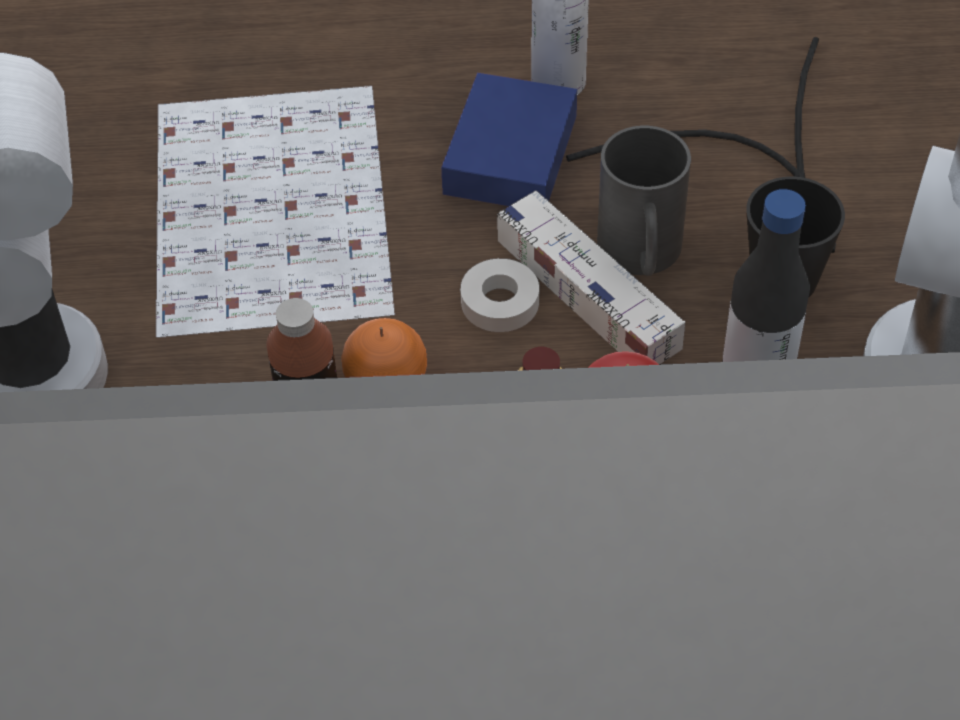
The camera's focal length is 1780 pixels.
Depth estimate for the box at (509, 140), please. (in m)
1.66 metres.

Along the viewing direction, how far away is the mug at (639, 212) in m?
1.54 metres.

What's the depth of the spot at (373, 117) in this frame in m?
1.73 metres.

